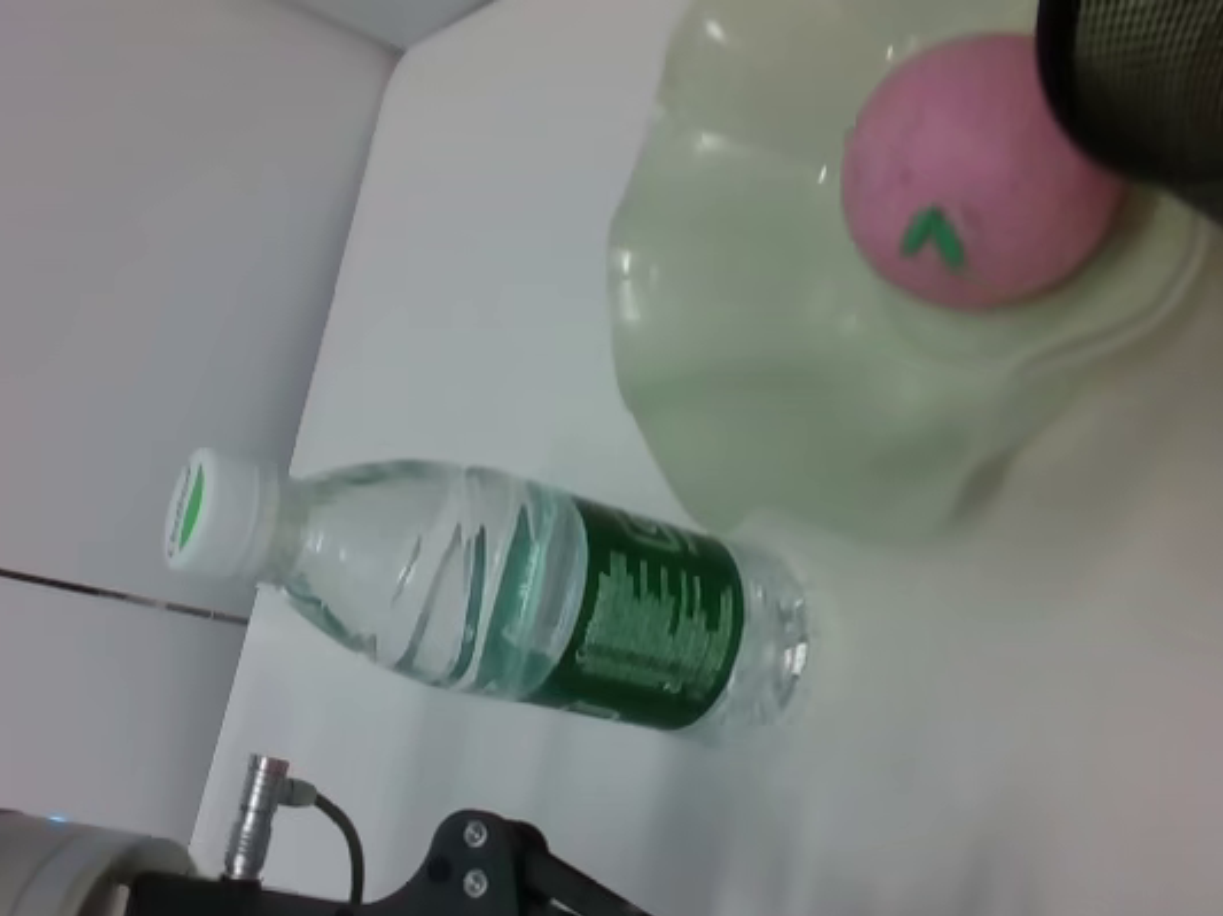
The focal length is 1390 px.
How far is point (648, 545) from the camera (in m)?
0.372
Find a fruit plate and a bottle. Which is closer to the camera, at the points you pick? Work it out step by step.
Fruit plate: pixel (792, 384), depth: about 40.2 cm
Bottle: pixel (476, 579), depth: about 34.6 cm
Depths: 34.6 < 40.2
Closer to the camera: bottle
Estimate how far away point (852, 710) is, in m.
0.380
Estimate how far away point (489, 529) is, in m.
0.348
